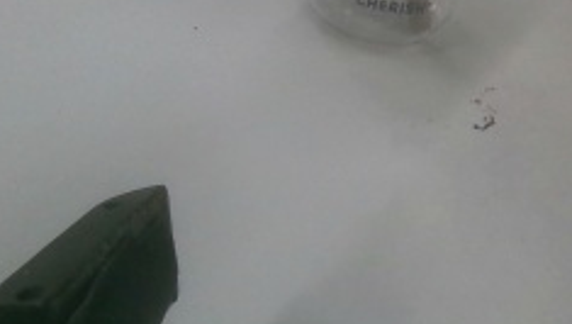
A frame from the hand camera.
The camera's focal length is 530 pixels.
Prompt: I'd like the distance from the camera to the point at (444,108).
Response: 21.7cm.

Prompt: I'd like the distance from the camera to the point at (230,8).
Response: 25.2cm.

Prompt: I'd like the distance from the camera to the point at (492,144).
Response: 20.5cm.

